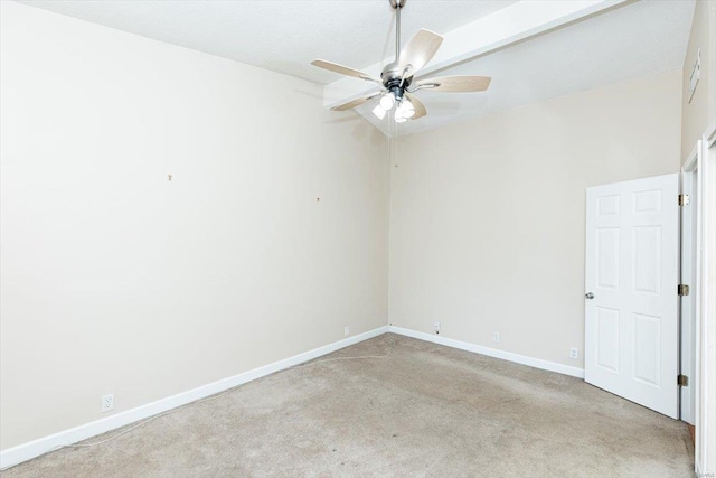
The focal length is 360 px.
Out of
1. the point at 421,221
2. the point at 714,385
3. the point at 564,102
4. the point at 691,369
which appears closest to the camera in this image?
the point at 714,385

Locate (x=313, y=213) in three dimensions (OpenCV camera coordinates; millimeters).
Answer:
(-539, -314, 4449)

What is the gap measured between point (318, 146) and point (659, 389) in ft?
13.5

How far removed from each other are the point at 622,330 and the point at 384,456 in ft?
8.28

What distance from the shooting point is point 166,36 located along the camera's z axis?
306 centimetres

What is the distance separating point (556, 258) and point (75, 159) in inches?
180

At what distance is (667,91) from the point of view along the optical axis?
133 inches

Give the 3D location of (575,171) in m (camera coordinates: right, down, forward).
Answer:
(2.33, -0.72, 3.90)

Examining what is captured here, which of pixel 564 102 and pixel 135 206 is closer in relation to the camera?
pixel 135 206

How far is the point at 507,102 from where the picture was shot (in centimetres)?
423

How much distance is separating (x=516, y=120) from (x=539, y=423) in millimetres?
3221

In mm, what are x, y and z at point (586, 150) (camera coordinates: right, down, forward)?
(2397, -926, 3822)

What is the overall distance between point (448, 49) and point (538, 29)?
2.40 ft

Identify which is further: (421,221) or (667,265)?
(421,221)

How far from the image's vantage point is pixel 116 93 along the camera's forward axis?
9.52 feet

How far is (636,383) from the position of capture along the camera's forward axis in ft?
10.7

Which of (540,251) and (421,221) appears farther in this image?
(421,221)

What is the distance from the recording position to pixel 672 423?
2928 millimetres

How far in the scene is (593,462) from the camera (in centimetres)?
245

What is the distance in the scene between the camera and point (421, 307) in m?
5.25

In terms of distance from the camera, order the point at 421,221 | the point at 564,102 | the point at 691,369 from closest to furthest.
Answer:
the point at 691,369
the point at 564,102
the point at 421,221

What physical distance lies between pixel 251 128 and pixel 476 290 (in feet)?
10.9

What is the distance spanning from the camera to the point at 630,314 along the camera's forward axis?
3.34 meters
